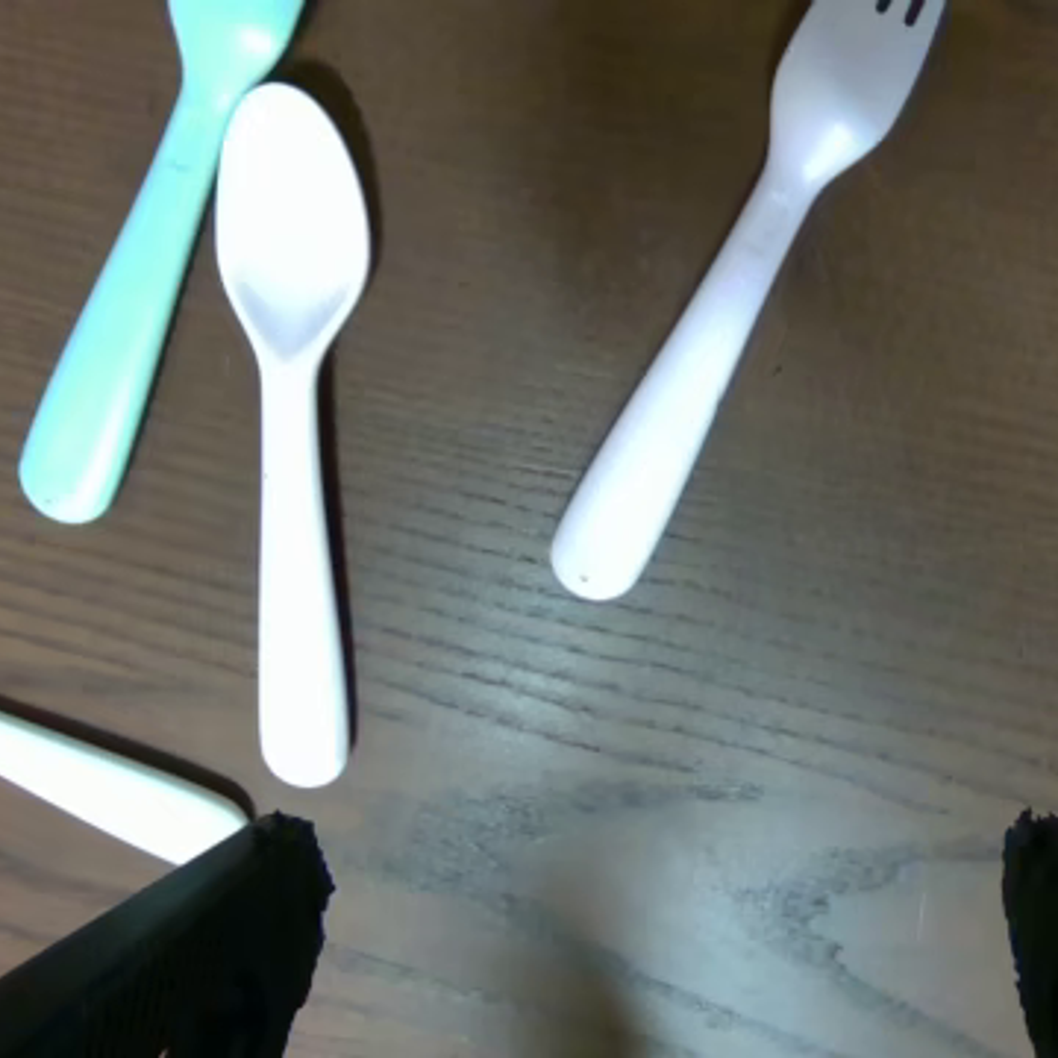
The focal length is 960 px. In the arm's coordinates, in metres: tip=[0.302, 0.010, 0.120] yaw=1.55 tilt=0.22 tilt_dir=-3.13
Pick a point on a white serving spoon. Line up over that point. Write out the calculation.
White serving spoon: at (289, 201)
Where the gripper would land: (656, 547)
Gap right in the image ≈ -0.077 m
Gap up in the image ≈ 0.075 m
Image right, in the arm's axes = (cos(yaw), sin(yaw)) = (cos(1.55), sin(1.55)) = (0.021, 1.000)
Image up, in the arm's axes = (-sin(yaw), cos(yaw)) = (-1.000, 0.021)
Move = gap right · image right + gap up · image up = -0.077 · (0.021, 1.000) + 0.075 · (-1.000, 0.021) = (-0.077, -0.075) m
Goal = tip + move = (0.302, 0.010) + (-0.077, -0.075) = (0.225, -0.065) m
Distance to move = √((-0.077)² + (-0.075)²) = 0.107 m
Lined up already (within 0.02 m)? 0.107 ≥ 0.02, so no
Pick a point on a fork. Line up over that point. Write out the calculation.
Fork: at (812, 142)
Where the gripper would land: (656, 547)
Gap right in the image ≈ 0.031 m
Gap up in the image ≈ 0.087 m
Image right, in the arm's axes = (cos(yaw), sin(yaw)) = (cos(1.55), sin(1.55)) = (0.021, 1.000)
Image up, in the arm's axes = (-sin(yaw), cos(yaw)) = (-1.000, 0.021)
Move = gap right · image right + gap up · image up = 0.031 · (0.021, 1.000) + 0.087 · (-1.000, 0.021) = (-0.086, 0.033) m
Goal = tip + move = (0.302, 0.010) + (-0.086, 0.033) = (0.216, 0.043) m
Distance to move = √((-0.086)² + 0.033²) = 0.092 m
Lined up already (within 0.02 m)? 0.092 ≥ 0.02, so no
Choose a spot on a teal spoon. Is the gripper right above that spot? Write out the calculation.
Teal spoon: at (74, 483)
Where the gripper would land: (656, 547)
Gap right in the image ≈ -0.133 m
Gap up in the image ≈ 0.014 m
Image right, in the arm's axes = (cos(yaw), sin(yaw)) = (cos(1.55), sin(1.55)) = (0.021, 1.000)
Image up, in the arm's axes = (-sin(yaw), cos(yaw)) = (-1.000, 0.021)
Move = gap right · image right + gap up · image up = -0.133 · (0.021, 1.000) + 0.014 · (-1.000, 0.021) = (-0.017, -0.133) m
Goal = tip + move = (0.302, 0.010) + (-0.017, -0.133) = (0.285, -0.123) m
Distance to move = √((-0.017)² + (-0.133)²) = 0.134 m
Lined up (within 0.02 m)? 0.134 ≥ 0.02, so no
